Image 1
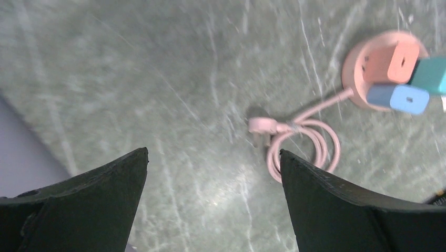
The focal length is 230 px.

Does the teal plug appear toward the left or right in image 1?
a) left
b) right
b
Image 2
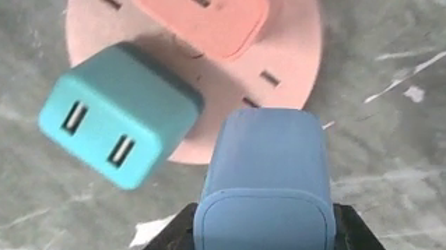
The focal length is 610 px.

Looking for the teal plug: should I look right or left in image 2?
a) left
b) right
a
